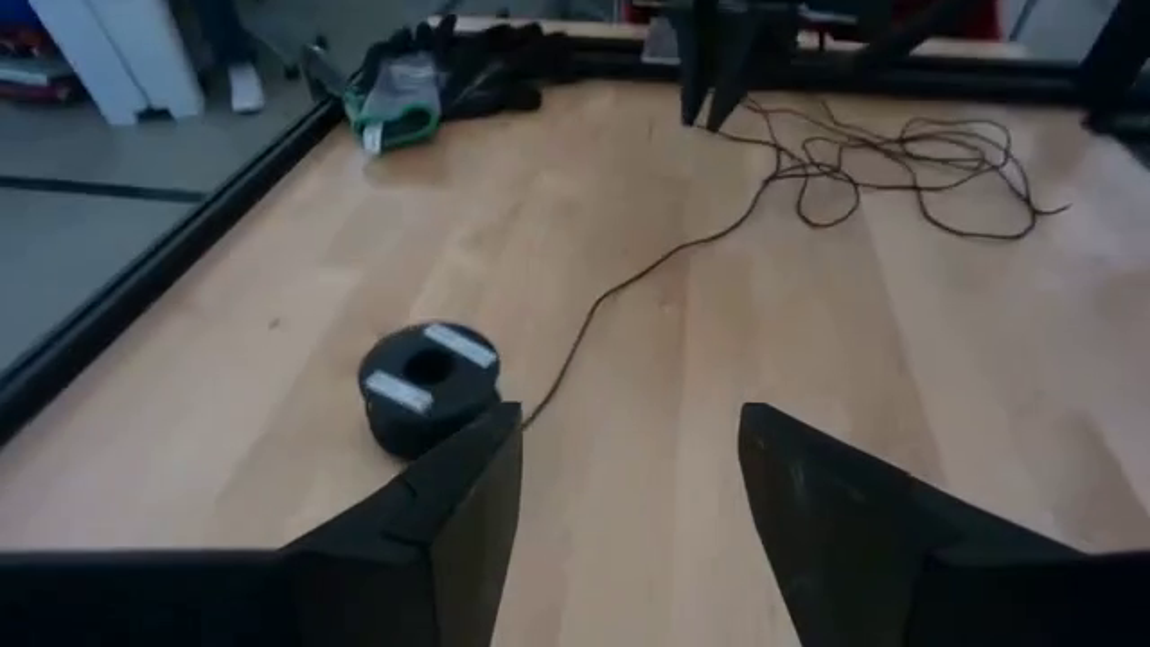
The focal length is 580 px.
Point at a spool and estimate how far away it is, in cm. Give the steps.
Position in the image: (428, 369)
Edge pixels: (369, 419), (487, 340)
Span in the image = √((487 - 369)² + (419 - 340)²) = 142 px
Physical span ≈ 6.8 cm
Depth = focal length · physical span / span in the image = 580 · 6.8 / 142 = 27.8 cm
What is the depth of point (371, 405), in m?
0.270
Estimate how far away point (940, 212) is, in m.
0.438
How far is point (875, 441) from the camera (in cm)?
29.4
